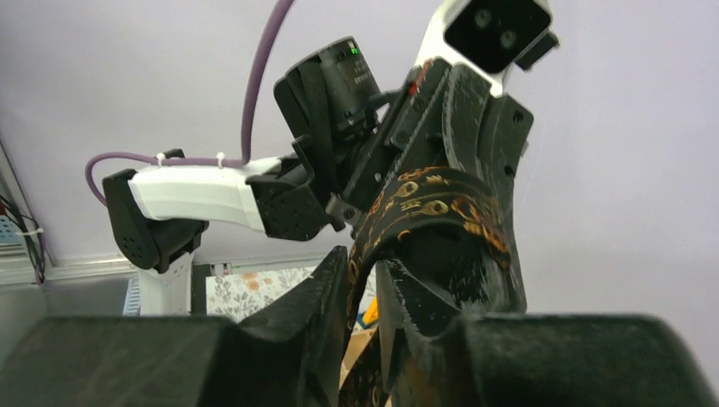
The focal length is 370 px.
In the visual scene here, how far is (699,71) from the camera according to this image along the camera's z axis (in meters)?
0.535

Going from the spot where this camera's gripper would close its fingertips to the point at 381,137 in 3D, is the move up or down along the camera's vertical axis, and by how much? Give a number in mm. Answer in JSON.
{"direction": "up", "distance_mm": 53}

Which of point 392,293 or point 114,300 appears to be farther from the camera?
point 114,300

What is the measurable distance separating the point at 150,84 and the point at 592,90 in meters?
0.825

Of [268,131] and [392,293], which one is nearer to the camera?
[392,293]

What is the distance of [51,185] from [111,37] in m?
0.330

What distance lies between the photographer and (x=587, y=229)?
72.1 cm

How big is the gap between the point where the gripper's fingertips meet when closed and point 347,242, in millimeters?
953

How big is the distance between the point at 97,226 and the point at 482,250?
93.1 cm

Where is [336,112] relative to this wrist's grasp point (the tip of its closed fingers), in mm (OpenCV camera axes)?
(-17, -81, 91)

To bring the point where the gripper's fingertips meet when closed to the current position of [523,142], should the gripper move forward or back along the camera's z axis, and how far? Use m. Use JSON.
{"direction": "forward", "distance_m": 0.035}

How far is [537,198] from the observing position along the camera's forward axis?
0.829m

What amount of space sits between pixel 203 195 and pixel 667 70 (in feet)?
2.304

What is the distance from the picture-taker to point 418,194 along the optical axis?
0.133 metres

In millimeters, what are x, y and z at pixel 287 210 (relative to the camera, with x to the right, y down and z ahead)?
(-63, 3, 306)

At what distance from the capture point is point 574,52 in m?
0.715

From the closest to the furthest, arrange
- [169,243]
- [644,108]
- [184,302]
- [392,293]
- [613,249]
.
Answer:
[392,293] → [169,243] → [184,302] → [644,108] → [613,249]

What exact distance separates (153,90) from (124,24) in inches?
4.49

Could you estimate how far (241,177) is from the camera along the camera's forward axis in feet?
1.085

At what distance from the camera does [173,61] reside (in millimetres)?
655

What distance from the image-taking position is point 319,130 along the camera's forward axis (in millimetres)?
245

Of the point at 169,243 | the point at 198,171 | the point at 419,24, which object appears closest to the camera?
the point at 198,171

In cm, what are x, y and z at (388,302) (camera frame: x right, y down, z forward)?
(0.6, 2.2, 8.6)

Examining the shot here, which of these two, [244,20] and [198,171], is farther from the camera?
[244,20]

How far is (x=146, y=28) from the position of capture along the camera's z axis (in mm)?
611

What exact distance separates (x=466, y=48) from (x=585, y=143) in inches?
24.96

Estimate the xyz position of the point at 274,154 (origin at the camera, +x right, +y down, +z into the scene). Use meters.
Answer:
(-0.204, -0.121, 0.841)
